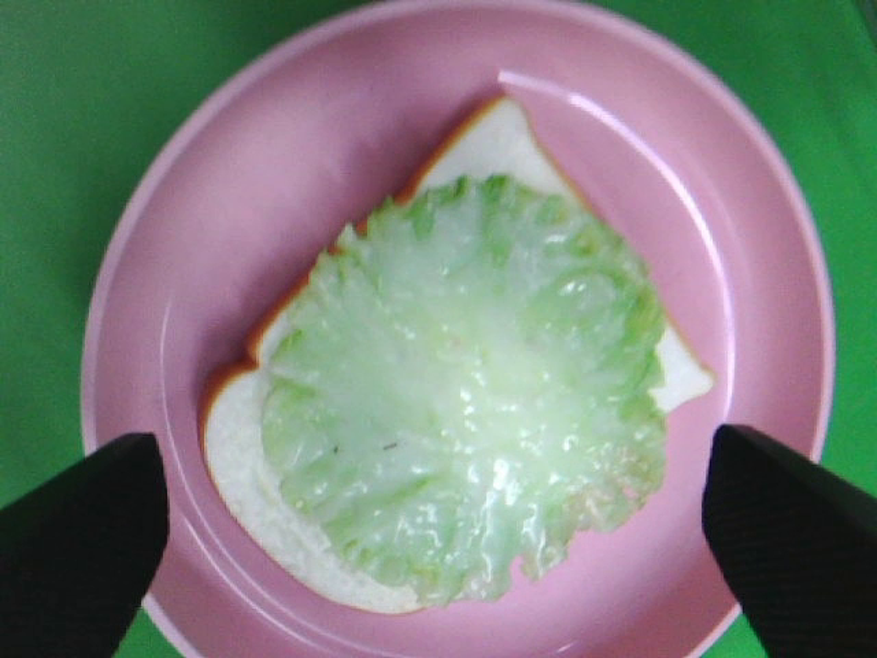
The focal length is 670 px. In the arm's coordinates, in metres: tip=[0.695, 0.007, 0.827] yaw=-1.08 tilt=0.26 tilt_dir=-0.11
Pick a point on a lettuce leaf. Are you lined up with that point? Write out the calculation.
Lettuce leaf: at (466, 410)
Going straight down, the gripper lands at: (395, 378)
Gap right in the image ~ 0.019 m
Gap up in the image ~ -0.010 m
Image right, in the arm's axes = (cos(yaw), sin(yaw)) = (cos(-1.08), sin(-1.08)) = (0.471, -0.882)
Image up, in the arm's axes = (-sin(yaw), cos(yaw)) = (0.882, 0.471)
Move = gap right * image right + gap up * image up = 0.019 * (0.471, -0.882) + (-0.010) * (0.882, 0.471) = (0.000, -0.021) m
Target = tip + move = (0.695, 0.007) + (0.000, -0.021) = (0.695, -0.014) m
Distance to move = sqrt(0.000**2 + (-0.021)**2) = 0.021 m
Lined up (within 0.02 m)? 0.021 >= 0.02, so no
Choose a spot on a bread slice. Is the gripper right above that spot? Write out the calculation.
Bread slice: at (507, 136)
Going straight down, the gripper lands at: (395, 378)
Gap right in the image ~ 0.031 m
Gap up in the image ~ 0.066 m
Image right, in the arm's axes = (cos(yaw), sin(yaw)) = (cos(-1.08), sin(-1.08)) = (0.471, -0.882)
Image up, in the arm's axes = (-sin(yaw), cos(yaw)) = (0.882, 0.471)
Move = gap right * image right + gap up * image up = 0.031 * (0.471, -0.882) + 0.066 * (0.882, 0.471) = (0.073, 0.004) m
Target = tip + move = (0.695, 0.007) + (0.073, 0.004) = (0.768, 0.011) m
Distance to move = sqrt(0.073**2 + 0.004**2) = 0.073 m
Lined up (within 0.02 m)? 0.073 >= 0.02, so no
